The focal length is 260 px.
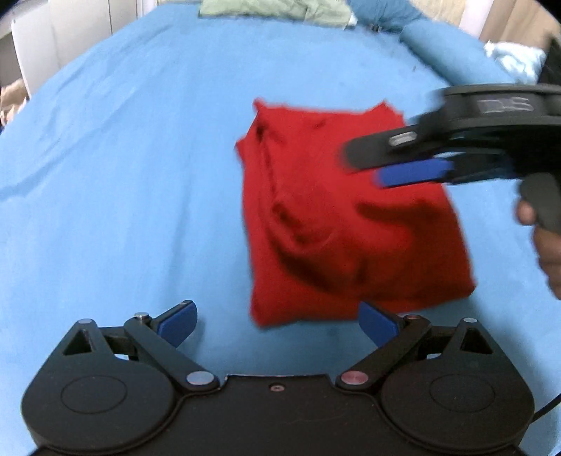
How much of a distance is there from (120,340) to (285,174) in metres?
0.167

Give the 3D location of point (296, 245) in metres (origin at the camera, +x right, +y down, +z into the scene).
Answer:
(0.012, 0.000, 0.174)

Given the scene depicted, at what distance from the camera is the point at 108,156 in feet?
0.769

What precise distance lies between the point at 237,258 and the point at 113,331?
11.9 cm

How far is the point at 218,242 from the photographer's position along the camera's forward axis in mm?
200

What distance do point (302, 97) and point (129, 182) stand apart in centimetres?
27.4

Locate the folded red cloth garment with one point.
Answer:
[354, 218]

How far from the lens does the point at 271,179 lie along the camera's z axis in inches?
8.27

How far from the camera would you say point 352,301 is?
0.582 feet

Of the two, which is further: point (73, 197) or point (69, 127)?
point (69, 127)

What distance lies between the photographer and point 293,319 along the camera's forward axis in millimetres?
175

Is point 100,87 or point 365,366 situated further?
point 100,87

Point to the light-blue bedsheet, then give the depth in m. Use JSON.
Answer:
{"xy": [123, 175], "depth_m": 0.223}

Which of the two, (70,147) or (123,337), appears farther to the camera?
(70,147)

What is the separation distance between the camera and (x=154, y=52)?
0.416 metres

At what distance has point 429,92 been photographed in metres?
0.498

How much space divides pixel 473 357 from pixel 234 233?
0.182 meters

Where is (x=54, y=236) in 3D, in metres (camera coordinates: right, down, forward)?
(-0.207, -0.009, 0.174)

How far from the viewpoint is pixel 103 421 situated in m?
0.038
